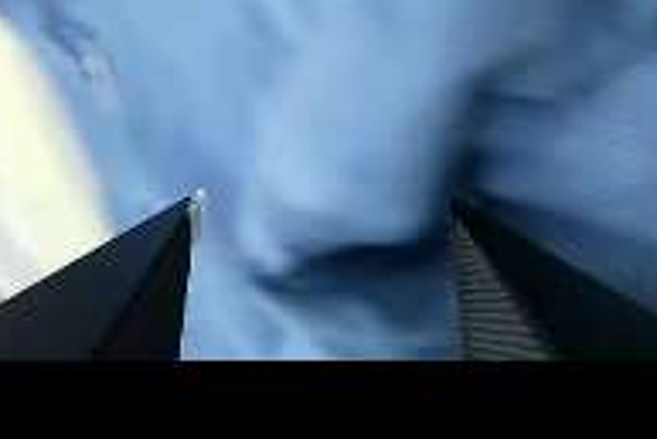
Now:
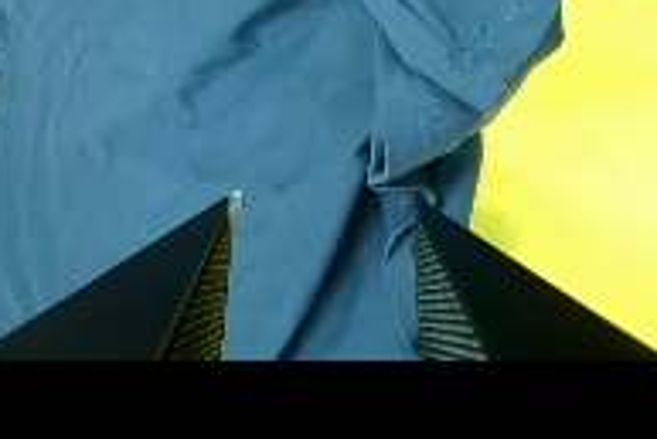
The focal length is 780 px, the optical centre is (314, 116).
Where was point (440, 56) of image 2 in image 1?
out of view
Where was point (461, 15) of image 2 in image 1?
out of view
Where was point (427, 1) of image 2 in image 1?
out of view
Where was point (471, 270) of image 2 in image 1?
on the gripper
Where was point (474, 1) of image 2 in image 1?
out of view
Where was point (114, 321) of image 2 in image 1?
on the gripper
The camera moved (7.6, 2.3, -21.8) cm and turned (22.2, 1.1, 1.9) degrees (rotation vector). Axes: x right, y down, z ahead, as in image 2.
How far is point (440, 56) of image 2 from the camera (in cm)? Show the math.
Match in image 1: out of view, so can't triangulate
Depth ~ 25.7 cm
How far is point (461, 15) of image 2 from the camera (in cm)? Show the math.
Match in image 1: out of view, so can't triangulate
Depth ~ 26.3 cm
